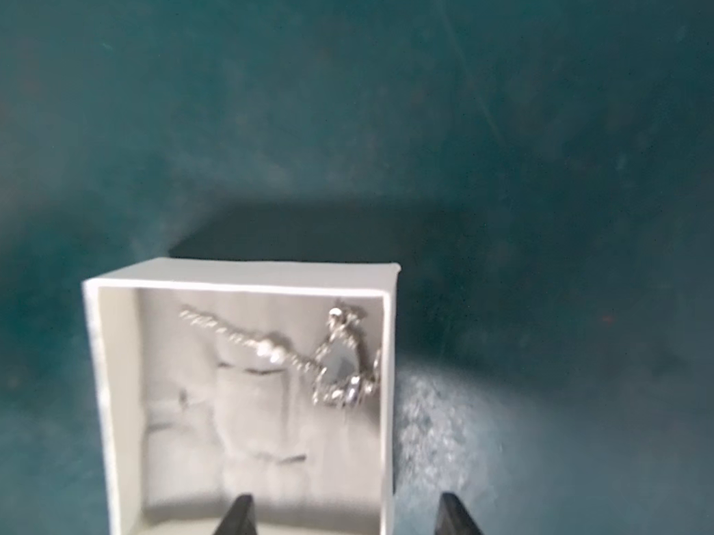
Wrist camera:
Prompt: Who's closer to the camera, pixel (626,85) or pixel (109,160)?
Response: pixel (626,85)

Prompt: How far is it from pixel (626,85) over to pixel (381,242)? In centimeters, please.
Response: 7.0

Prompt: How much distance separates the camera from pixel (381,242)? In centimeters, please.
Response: 13.1

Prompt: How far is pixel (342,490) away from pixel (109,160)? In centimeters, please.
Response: 11.7

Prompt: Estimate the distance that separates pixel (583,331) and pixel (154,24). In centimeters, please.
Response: 14.4

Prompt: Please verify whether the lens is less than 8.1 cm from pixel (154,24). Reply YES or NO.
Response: NO.

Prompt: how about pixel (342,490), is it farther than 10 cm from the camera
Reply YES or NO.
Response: YES.

